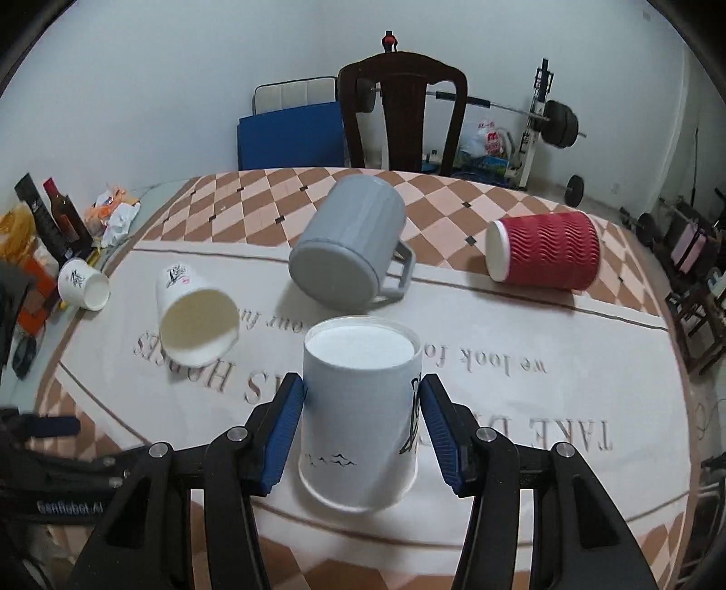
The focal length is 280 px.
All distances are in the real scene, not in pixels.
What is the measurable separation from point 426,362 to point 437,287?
0.259ft

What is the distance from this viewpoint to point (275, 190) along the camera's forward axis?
390mm

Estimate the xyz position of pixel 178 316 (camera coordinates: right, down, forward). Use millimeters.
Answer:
(-139, 6, 181)

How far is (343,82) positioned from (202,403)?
34.92 inches

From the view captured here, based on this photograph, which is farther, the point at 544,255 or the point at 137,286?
the point at 137,286

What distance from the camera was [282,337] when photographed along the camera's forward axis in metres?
0.230

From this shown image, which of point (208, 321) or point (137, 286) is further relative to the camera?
point (137, 286)

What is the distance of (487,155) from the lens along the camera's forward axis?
1424 millimetres

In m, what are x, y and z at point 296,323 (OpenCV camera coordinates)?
(-0.056, 0.013, 0.239)

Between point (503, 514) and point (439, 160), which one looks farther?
point (439, 160)

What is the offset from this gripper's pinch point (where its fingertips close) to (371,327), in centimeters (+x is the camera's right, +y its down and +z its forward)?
(0.4, -2.7, 0.3)

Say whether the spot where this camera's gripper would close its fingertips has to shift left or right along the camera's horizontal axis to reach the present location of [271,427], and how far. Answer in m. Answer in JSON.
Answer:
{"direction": "left", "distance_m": 0.029}

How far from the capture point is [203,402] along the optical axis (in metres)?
0.194

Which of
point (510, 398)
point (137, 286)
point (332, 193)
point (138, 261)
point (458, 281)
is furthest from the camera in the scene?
point (138, 261)

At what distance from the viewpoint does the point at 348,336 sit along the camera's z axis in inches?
4.89

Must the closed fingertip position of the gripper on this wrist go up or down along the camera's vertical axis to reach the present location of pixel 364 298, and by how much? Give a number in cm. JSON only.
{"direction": "up", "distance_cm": 4.4}

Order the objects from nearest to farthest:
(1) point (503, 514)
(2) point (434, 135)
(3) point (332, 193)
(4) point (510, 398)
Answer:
(1) point (503, 514) → (4) point (510, 398) → (3) point (332, 193) → (2) point (434, 135)

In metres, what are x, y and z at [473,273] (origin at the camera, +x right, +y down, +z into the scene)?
(0.113, -0.035, 0.264)

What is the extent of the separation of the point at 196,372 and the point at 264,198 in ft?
0.902

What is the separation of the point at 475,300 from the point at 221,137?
3.646 ft

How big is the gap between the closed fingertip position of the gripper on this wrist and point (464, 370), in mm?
110

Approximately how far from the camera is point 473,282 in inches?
10.16

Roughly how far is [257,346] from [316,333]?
0.404 feet

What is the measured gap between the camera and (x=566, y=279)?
8.28 inches

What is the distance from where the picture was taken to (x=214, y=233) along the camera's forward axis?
0.334 m

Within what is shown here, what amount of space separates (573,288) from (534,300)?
0.046m

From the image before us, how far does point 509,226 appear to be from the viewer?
0.708 feet
